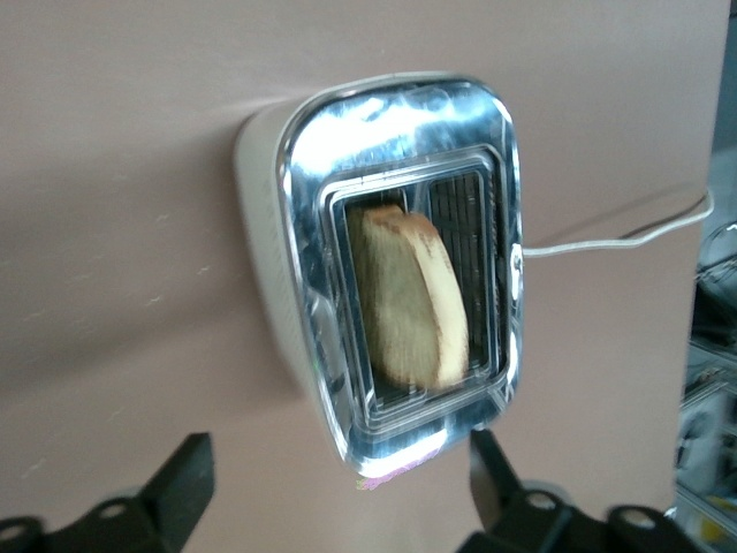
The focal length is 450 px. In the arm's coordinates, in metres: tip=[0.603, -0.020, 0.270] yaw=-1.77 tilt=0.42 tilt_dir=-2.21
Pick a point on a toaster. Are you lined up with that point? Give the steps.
Toaster: pixel (399, 141)
Spot straight below the gripper: (245, 266)
Error right in the picture: about 0.064 m
Error up in the picture: about 0.106 m
Picture right, in the arm's axes = (cos(yaw), sin(yaw)) = (cos(-1.77), sin(-1.77)) = (-0.198, -0.980)
Picture up, in the arm's axes = (-sin(yaw), cos(yaw)) = (0.980, -0.198)
Move = error right * picture right + error up * picture up = 0.064 * (-0.198, -0.980) + 0.106 * (0.980, -0.198) = (0.091, -0.084) m
Goal = tip + move = (0.603, -0.020) + (0.091, -0.084) = (0.694, -0.104) m
Length of the move = sqrt(0.091^2 + (-0.084)^2) = 0.124 m
Lined up (within 0.02 m)? 0.124 >= 0.02, so no
